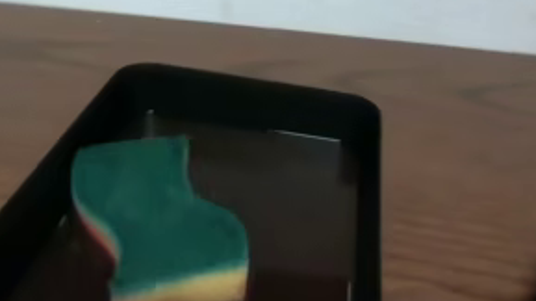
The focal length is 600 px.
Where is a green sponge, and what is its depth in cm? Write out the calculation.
Location: (169, 236)
Edge pixels: (96, 240), (224, 209)
Size in the image = sqrt((224 - 96)**2 + (240 - 209)**2) = 132 px
True size ~ 6.7 cm
Depth = focal length * true size / size in the image = 600 * 6.7 / 132 = 30.5 cm
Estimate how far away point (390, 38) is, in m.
0.613
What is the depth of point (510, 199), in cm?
40.7
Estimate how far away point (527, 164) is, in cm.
44.7
